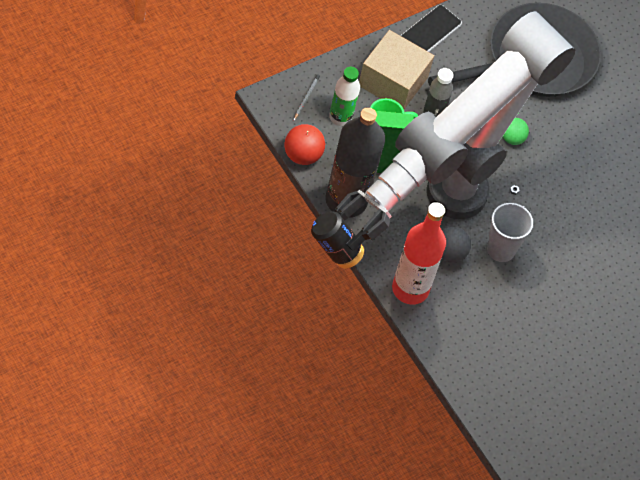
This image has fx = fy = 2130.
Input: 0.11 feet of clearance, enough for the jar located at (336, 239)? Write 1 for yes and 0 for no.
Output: 0
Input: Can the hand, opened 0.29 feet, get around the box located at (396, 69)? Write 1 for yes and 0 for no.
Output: 0
